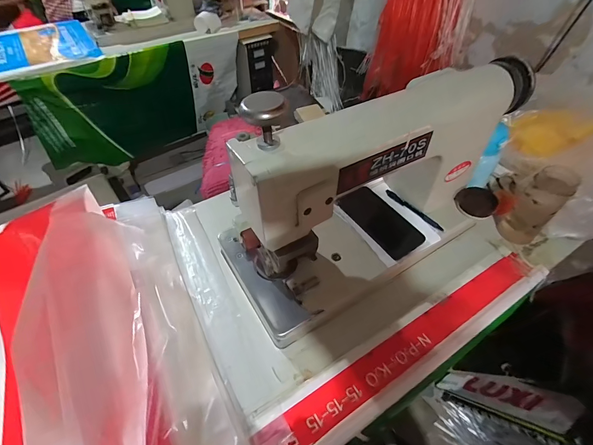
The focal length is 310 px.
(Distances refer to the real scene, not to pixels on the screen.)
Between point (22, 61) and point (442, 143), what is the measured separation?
59.26 inches

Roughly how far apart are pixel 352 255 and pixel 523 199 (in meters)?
0.347

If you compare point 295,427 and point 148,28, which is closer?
point 295,427

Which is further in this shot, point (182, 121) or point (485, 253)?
point (182, 121)

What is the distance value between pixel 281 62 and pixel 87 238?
174.8cm

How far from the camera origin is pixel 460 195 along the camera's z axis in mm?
612

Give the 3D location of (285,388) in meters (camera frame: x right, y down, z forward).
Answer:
(-0.016, 0.246, 0.457)

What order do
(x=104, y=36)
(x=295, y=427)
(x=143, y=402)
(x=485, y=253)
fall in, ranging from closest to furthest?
(x=143, y=402) → (x=295, y=427) → (x=485, y=253) → (x=104, y=36)

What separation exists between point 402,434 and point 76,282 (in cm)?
98.6

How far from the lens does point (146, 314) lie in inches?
19.13

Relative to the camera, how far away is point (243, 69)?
1569 millimetres

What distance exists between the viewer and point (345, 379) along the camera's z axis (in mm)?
462

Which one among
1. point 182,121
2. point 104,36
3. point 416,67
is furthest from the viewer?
point 182,121

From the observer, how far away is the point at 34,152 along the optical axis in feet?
6.163

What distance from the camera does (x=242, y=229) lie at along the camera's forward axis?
0.512m

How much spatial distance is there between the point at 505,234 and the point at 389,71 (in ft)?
2.162

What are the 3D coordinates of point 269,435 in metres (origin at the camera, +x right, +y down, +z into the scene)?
(-0.037, 0.288, 0.419)

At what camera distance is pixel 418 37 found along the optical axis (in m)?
0.931

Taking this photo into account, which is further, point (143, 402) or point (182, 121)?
point (182, 121)

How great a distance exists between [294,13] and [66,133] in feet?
3.807

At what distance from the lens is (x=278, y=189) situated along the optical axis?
0.349 metres

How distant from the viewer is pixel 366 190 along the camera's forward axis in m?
0.622

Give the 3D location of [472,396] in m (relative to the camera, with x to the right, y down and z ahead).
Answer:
(0.526, 0.521, 0.926)
